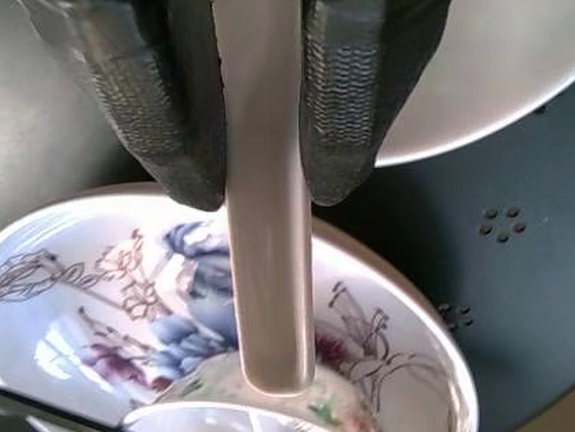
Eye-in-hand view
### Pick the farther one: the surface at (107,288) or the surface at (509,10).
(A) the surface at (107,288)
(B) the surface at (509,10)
(A) the surface at (107,288)

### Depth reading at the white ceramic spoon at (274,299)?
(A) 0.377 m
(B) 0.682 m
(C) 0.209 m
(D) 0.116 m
(D) 0.116 m

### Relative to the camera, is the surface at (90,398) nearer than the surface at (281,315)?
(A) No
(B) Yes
(A) No

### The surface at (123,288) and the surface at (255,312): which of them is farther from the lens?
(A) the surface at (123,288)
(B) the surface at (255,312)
(A) the surface at (123,288)

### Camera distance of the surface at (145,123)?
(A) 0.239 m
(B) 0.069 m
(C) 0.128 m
(B) 0.069 m

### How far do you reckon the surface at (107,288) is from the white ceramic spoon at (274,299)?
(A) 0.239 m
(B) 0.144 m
(B) 0.144 m

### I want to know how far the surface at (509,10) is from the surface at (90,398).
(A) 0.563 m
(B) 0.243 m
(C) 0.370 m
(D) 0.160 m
(B) 0.243 m

